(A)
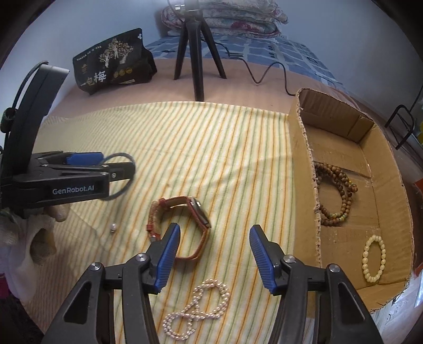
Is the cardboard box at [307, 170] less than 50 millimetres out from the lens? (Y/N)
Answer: N.
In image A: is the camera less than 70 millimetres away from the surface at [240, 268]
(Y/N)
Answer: N.
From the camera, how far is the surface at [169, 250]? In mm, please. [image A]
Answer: 87
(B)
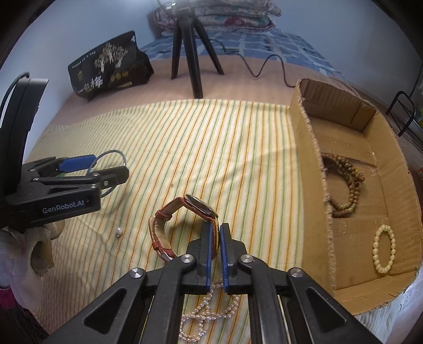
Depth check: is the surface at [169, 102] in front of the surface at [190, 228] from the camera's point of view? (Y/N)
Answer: N.
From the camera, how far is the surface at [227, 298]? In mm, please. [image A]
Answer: 117
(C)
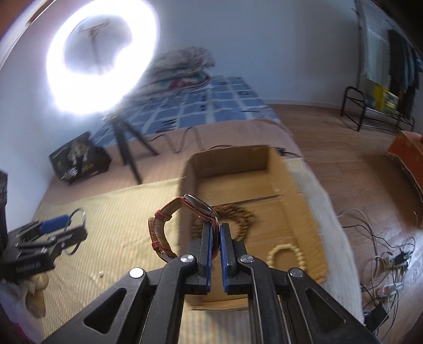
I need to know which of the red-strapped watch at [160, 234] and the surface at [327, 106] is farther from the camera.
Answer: surface at [327, 106]
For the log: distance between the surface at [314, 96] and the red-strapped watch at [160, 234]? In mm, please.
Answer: 1944
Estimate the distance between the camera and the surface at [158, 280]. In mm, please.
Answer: 65
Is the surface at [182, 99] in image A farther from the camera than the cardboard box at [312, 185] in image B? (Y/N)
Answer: Y.
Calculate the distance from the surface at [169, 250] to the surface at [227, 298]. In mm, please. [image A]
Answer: 78
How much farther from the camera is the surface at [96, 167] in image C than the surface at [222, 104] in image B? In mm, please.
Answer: 184
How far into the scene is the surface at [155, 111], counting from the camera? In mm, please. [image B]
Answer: 236
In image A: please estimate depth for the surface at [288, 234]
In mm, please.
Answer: 146
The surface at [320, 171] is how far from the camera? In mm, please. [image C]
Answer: 754
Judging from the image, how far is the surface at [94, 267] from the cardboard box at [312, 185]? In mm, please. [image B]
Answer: 237
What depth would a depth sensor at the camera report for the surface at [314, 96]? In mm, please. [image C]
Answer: 1326
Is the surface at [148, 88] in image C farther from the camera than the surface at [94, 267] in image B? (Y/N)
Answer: Y.
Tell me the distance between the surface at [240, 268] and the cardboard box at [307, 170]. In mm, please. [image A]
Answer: 105
